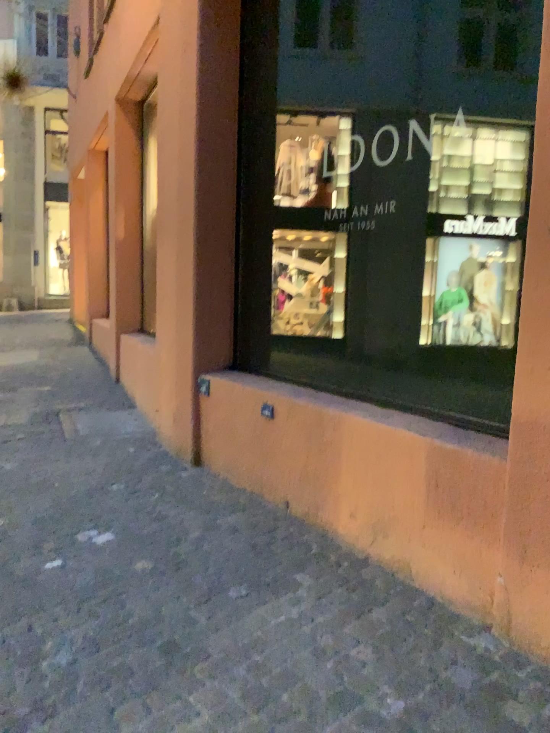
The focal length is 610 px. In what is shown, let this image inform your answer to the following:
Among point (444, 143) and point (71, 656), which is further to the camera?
point (444, 143)

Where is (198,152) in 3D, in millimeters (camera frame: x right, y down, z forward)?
(-491, -1334, 3928)

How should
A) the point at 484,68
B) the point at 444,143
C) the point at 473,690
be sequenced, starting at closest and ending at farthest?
the point at 473,690 < the point at 484,68 < the point at 444,143

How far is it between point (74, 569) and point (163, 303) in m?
2.23

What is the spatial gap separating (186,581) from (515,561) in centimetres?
134

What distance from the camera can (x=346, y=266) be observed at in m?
3.30

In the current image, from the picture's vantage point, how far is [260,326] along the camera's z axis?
4.03 m

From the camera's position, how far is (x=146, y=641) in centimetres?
220

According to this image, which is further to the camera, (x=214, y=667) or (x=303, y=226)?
(x=303, y=226)

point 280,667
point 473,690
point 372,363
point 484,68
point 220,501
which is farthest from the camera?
point 220,501

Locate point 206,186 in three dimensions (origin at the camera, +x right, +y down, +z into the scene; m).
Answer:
(-0.44, -1.12, 3.97)

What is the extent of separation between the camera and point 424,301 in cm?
286

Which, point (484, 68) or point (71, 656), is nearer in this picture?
point (71, 656)

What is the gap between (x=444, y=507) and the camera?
8.00ft

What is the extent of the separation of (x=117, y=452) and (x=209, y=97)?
251 centimetres

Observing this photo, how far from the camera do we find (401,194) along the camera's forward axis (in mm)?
2951

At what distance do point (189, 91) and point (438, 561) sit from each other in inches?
125

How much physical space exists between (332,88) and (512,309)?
168cm

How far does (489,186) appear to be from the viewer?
8.33ft

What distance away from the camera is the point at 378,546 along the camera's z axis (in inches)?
109

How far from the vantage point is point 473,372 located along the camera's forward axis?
2654mm

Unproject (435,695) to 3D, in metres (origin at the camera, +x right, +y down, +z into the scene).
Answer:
(0.51, 1.06, 1.91)

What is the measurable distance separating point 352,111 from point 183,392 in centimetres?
213
